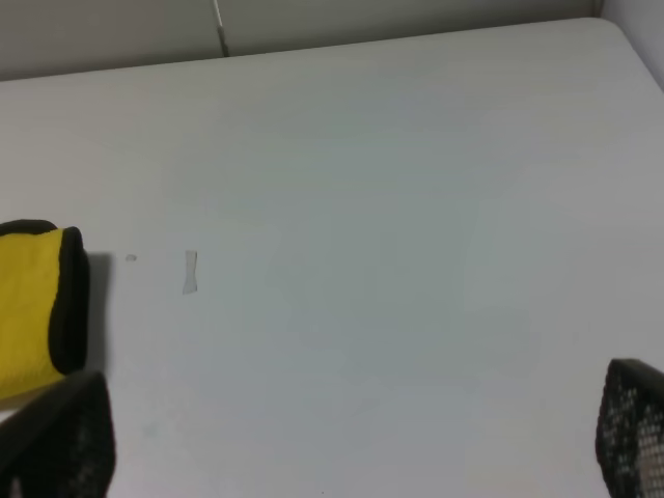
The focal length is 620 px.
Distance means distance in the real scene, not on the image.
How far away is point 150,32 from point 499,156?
350 millimetres

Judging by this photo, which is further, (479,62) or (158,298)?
(479,62)

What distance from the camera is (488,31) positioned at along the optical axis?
606 mm

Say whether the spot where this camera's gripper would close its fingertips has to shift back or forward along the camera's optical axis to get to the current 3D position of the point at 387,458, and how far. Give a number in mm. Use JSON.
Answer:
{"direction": "forward", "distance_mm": 221}

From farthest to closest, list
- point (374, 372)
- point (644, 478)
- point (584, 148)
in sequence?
point (584, 148)
point (374, 372)
point (644, 478)

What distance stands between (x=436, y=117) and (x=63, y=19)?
1.172 ft

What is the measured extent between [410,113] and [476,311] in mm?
209

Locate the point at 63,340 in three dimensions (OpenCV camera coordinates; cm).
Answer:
(-16.4, 5.4, 38.8)

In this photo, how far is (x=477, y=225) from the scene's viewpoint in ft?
1.459

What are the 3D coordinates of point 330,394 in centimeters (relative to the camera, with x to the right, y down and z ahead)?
(0.0, 8.4, 36.9)

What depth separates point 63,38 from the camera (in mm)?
602

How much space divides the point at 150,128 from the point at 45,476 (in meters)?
0.492

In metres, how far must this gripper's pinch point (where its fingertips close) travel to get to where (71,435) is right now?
0.050

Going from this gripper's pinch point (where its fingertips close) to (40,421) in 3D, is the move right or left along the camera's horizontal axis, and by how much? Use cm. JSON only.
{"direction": "left", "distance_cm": 4.9}

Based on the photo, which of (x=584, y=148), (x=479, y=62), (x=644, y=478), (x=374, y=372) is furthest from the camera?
(x=479, y=62)

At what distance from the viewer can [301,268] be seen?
43.5 centimetres

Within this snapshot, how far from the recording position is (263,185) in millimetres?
493

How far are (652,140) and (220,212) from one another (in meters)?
0.336

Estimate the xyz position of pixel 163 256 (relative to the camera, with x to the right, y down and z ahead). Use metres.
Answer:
(-0.121, 0.003, 0.453)

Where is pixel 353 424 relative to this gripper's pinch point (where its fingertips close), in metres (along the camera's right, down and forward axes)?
(0.008, 0.067, 0.235)

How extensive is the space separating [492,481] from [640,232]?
20.7 cm

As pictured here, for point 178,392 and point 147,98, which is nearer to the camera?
point 178,392

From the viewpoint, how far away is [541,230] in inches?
17.16

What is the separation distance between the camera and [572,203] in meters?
0.450

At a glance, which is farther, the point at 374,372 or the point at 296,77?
the point at 296,77

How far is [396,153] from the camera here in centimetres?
50.3

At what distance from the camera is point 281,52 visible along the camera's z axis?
0.617 m
